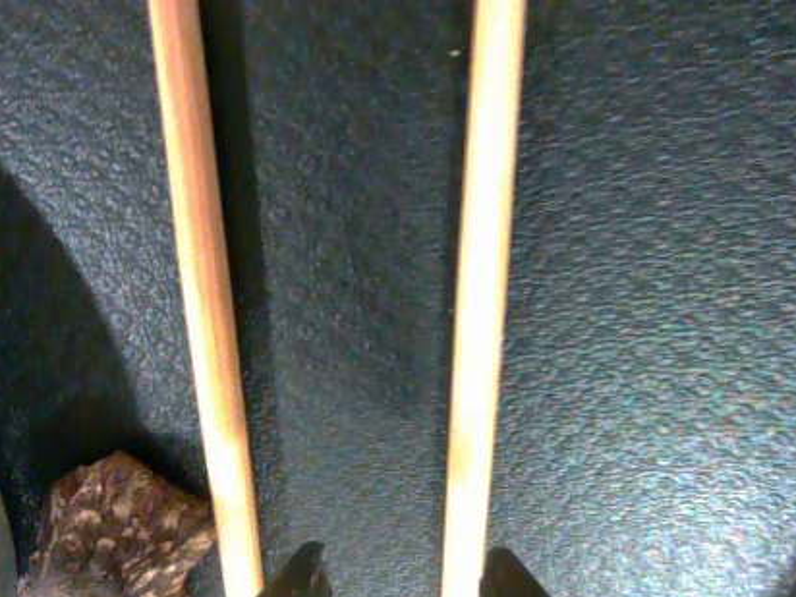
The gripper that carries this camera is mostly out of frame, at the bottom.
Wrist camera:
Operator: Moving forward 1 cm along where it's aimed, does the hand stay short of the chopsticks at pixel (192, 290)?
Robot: Yes
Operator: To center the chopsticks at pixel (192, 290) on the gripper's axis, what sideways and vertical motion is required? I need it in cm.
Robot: Left: 3.3 cm, up: 3.7 cm
